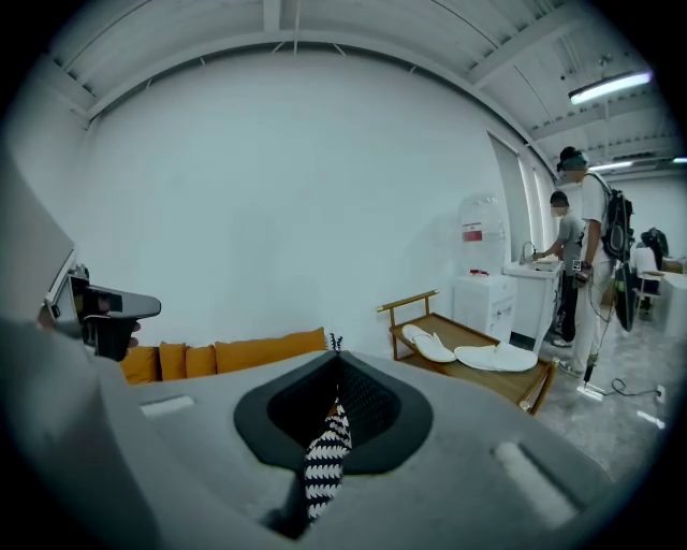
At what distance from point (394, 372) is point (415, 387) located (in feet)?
0.05

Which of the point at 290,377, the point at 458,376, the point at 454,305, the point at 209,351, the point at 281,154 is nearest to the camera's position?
the point at 290,377

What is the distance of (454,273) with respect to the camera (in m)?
0.96

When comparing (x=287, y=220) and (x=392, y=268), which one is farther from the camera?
(x=392, y=268)

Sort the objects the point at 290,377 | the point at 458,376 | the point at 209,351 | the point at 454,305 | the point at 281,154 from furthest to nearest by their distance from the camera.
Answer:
the point at 454,305
the point at 281,154
the point at 209,351
the point at 458,376
the point at 290,377

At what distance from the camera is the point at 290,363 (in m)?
0.08

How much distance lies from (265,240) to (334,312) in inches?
19.05

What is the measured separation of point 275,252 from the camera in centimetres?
72.0

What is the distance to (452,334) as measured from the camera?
0.60 meters

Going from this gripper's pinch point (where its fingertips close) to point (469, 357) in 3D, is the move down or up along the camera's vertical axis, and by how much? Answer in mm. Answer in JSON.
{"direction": "down", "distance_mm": 234}

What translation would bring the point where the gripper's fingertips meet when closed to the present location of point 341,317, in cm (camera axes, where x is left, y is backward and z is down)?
(-0.9, -71.6, 18.4)

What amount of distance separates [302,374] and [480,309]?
1031 mm

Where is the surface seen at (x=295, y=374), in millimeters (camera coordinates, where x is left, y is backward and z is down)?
(23, -73, 52)

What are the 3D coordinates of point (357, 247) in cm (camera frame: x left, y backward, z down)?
(-8.3, -81.4, -12.3)

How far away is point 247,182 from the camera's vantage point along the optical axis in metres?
0.66

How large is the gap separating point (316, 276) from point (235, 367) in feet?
1.79

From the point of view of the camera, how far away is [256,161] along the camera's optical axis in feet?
2.16

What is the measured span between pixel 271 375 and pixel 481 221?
3.514 ft

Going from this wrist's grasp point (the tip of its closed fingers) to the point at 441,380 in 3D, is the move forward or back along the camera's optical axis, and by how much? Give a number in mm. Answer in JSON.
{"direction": "back", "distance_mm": 44}

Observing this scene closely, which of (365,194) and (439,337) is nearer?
(439,337)

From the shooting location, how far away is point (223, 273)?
2.177 ft

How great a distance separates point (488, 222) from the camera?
68.1 centimetres

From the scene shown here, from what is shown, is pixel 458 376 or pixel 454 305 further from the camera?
pixel 454 305

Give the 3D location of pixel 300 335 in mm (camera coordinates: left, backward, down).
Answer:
(183, -676, 282)

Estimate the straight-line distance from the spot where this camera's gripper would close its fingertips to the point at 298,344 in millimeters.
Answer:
615

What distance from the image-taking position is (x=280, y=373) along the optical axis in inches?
2.85

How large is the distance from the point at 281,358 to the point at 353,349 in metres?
0.41
